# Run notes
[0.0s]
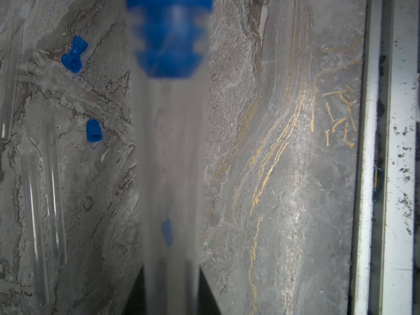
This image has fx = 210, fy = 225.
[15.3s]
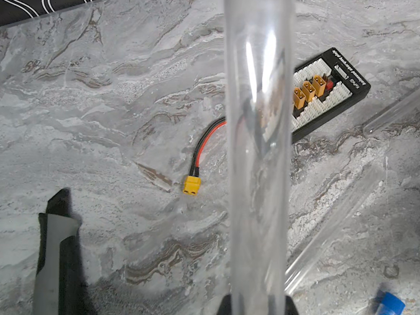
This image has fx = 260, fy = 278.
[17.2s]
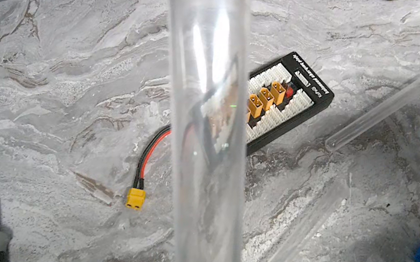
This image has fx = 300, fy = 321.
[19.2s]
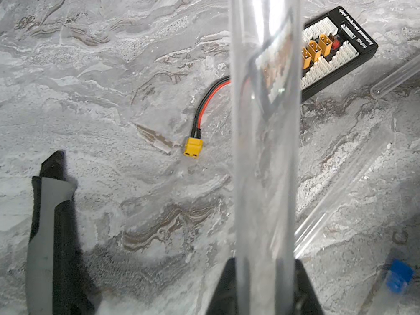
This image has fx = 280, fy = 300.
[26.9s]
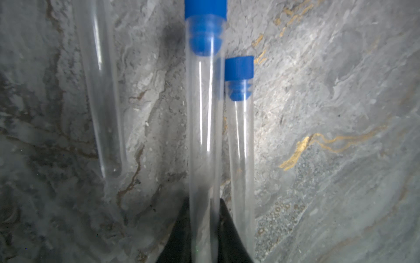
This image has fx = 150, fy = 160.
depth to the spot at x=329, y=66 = 88 mm
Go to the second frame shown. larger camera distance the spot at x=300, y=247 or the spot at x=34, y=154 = the spot at x=34, y=154
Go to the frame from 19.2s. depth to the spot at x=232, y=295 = 70 mm
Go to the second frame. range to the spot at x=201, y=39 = 360 mm
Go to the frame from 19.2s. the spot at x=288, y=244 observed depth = 84 mm
